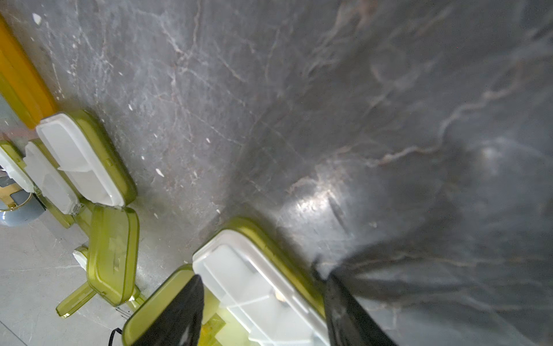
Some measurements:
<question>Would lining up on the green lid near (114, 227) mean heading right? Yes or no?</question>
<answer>no</answer>
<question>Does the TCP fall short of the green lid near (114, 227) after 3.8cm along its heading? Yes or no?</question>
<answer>yes</answer>
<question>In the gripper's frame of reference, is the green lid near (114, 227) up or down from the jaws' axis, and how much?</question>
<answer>down: 2.1cm</answer>
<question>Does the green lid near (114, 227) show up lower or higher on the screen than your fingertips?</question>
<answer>higher</answer>
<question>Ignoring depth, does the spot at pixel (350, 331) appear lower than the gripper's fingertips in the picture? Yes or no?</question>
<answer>yes</answer>
